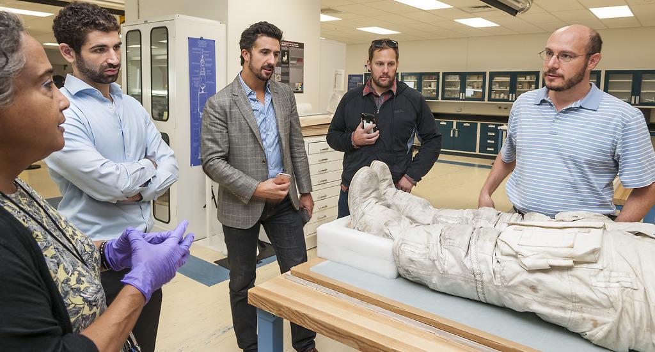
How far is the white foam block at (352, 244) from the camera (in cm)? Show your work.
Edge pixels: (316, 233), (393, 257)
Actual span ≈ 27.9 cm
Apparent span = √((393 - 316)² + (257 - 233)²) = 81 px
Focal length ≈ 440 px
Distance from the camera = focal length × actual span / apparent span = 440 × 27.9 / 81 = 151.6 cm
